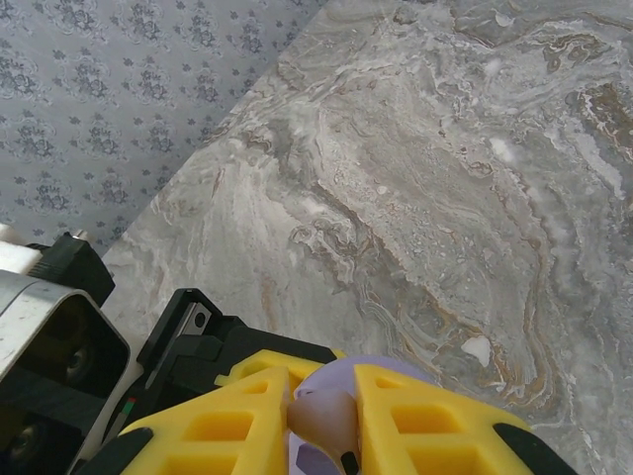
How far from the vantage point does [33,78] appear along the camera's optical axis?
504 mm

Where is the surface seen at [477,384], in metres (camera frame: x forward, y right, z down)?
(0.265, 0.110, 0.102)

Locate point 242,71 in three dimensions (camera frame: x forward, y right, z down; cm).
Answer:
(66.9, -13.2, -28.7)

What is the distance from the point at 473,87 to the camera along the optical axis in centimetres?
39.3

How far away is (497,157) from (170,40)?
1.656ft

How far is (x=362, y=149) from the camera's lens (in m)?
0.432

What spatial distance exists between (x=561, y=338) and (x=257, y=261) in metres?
0.292

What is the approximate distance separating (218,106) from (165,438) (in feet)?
2.234

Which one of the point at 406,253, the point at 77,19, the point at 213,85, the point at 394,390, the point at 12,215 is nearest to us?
the point at 394,390

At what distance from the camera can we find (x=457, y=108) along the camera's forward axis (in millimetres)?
391

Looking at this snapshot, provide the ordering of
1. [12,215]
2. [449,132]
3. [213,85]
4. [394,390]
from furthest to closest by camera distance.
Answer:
[213,85] → [12,215] → [449,132] → [394,390]

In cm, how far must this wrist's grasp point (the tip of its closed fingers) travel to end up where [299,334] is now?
27.1

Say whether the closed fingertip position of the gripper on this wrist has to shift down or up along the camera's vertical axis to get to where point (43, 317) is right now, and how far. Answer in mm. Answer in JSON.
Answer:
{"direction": "up", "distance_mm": 22}

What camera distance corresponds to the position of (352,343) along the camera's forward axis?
0.327 meters

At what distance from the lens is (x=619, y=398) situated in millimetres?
224

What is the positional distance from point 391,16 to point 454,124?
242 mm

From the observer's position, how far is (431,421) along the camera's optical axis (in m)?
0.072

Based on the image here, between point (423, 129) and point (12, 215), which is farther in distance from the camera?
point (12, 215)

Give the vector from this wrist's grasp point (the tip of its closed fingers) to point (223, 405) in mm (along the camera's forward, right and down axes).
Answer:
(-22, -19, -4)

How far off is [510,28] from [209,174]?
42.2 cm

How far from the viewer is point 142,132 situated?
2.027 feet

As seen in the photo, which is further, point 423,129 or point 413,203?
point 423,129

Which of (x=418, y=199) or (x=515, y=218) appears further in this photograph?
(x=418, y=199)

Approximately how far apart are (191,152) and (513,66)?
51.8cm

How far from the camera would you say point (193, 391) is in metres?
0.124

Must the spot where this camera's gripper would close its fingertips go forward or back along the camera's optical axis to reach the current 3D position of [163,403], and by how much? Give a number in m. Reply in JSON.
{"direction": "forward", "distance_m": 0.028}

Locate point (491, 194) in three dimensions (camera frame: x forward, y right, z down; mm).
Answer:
(328, 147, -36)
